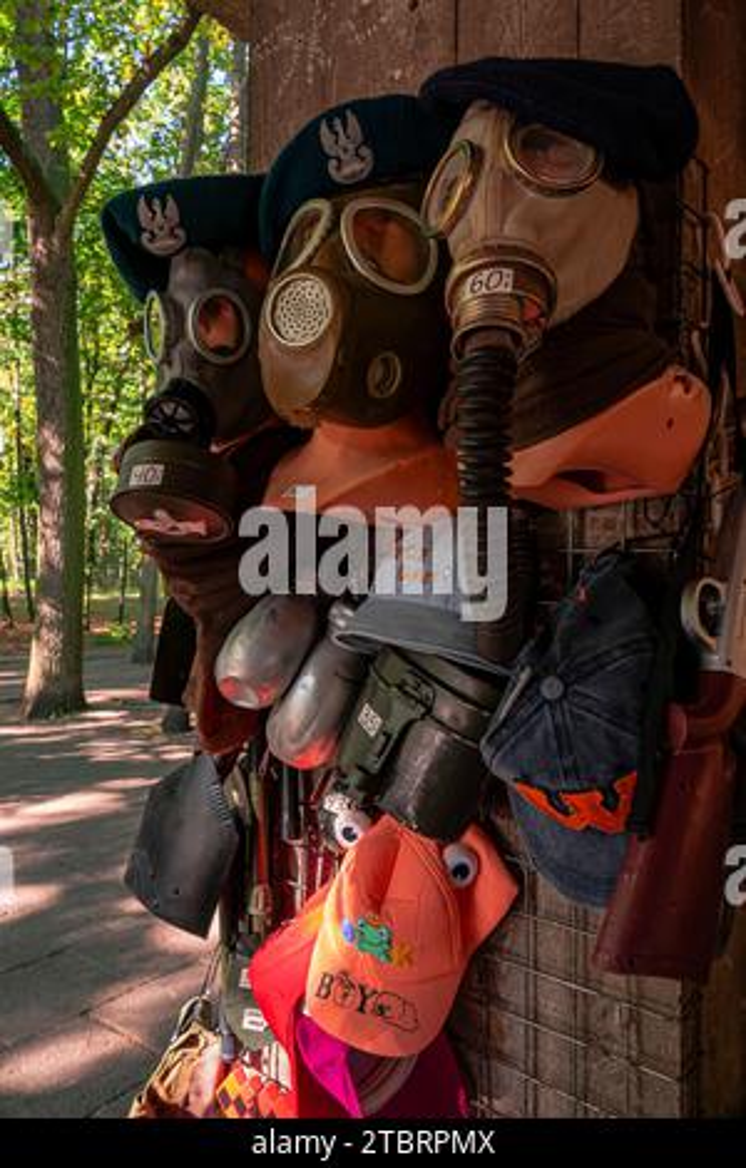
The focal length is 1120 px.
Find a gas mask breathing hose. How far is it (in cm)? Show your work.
Pixel: (493, 473)
Endpoints: (481, 331), (506, 662)
Span in the image = √((506 - 481)² + (662 - 331)²) = 332 px
Actual span ≈ 26.9 cm
Depth = focal length · actual span / span in the image = 1120 · 26.9 / 332 = 90.7 cm
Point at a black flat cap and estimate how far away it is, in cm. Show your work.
Pixel: (585, 105)
Endpoints: (433, 73), (697, 132)
Span in the image = √((697 - 433)² + (132 - 73)²) = 271 px
Actual span ≈ 22.3 cm
Depth = focal length · actual span / span in the image = 1120 · 22.3 / 271 = 92.2 cm
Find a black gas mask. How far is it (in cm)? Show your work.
Pixel: (195, 401)
Endpoints: (172, 540), (222, 252)
Span in the image = √((222 - 172)² + (540 - 252)²) = 292 px
Actual span ≈ 31.1 cm
Depth = focal length · actual span / span in the image = 1120 · 31.1 / 292 = 119.3 cm
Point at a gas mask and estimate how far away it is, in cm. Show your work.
Pixel: (518, 296)
Endpoints: (493, 659), (533, 127)
Span in the image = √((533 - 493)² + (659 - 127)²) = 534 px
Actual span ≈ 43.5 cm
Depth = focal length · actual span / span in the image = 1120 · 43.5 / 534 = 91.2 cm
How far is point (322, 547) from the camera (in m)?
1.323
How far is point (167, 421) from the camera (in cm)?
115.8
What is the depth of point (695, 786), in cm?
96.9
